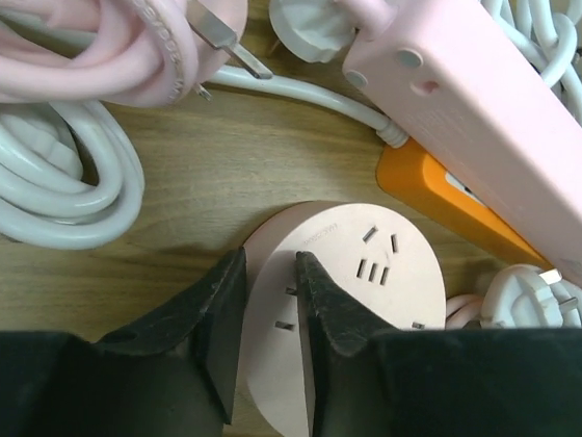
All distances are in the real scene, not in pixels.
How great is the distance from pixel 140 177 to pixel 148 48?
0.055 meters

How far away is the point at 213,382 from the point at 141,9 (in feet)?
0.255

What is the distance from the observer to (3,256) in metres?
0.131

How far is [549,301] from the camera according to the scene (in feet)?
0.605

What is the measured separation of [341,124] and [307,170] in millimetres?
29

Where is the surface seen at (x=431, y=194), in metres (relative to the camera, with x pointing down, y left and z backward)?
(-0.011, -0.063, -0.181)

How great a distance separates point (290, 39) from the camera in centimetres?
14.7

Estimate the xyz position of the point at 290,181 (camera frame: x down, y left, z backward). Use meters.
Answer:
(-0.016, 0.000, -0.179)

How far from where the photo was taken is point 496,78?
12.7cm

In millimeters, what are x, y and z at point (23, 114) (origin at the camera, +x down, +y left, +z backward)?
(-27, 71, -106)

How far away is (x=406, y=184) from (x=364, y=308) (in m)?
0.107

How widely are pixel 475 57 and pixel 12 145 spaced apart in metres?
0.131

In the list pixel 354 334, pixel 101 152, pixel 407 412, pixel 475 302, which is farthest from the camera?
pixel 475 302

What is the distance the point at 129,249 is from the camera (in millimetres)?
150

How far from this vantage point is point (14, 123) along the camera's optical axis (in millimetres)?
103

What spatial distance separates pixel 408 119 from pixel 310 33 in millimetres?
48

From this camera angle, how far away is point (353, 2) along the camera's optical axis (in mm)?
123

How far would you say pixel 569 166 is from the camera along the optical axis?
0.149 metres

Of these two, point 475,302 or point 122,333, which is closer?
point 122,333

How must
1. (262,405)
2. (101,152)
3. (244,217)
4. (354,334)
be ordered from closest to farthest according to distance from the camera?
(354,334) < (101,152) < (262,405) < (244,217)

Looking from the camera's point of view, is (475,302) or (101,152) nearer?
(101,152)

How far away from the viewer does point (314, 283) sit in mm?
108

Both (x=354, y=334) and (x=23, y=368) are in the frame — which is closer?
(x=23, y=368)
